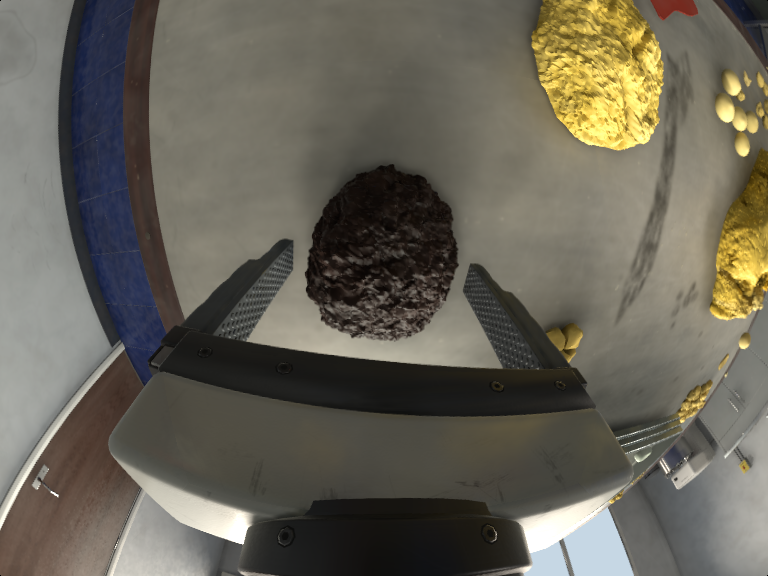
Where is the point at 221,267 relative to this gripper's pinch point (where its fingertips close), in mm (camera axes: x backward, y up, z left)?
(-25, 3, 145)

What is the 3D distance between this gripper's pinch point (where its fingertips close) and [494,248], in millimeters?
98

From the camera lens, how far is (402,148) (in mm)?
193

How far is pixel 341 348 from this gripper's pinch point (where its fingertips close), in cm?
10.6

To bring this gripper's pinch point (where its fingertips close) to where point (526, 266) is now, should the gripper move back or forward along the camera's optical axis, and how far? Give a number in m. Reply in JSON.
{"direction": "forward", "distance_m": 0.027}

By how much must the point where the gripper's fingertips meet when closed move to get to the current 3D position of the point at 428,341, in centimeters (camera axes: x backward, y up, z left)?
(-6.1, -6.7, -4.4)

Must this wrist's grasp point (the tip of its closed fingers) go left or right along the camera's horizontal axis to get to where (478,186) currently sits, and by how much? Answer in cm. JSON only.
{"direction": "right", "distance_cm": 7.5}

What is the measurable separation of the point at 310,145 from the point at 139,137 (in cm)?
17.4

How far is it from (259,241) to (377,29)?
0.631 feet

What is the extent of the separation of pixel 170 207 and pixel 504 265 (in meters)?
0.304

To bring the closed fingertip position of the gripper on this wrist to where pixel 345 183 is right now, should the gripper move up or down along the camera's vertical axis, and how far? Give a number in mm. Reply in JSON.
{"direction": "up", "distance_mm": 62}

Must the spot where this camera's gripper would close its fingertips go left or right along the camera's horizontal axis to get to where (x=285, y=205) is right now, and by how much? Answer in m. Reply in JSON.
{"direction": "left", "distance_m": 0.075}

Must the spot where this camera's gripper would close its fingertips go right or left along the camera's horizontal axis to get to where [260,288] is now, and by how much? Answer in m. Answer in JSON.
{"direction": "left", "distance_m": 0.062}

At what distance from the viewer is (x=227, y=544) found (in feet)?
6.017

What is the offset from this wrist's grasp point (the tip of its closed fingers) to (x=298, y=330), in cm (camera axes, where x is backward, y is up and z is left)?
(-5.5, -5.6, 7.9)

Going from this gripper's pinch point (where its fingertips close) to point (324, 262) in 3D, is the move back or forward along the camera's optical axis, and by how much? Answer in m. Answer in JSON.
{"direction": "back", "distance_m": 0.047}

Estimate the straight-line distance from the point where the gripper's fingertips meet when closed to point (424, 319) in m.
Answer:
0.054

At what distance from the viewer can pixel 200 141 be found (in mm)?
182

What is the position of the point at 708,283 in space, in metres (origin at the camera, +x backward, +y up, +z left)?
(-0.245, 0.007, -0.510)

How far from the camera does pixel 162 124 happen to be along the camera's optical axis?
0.558 ft
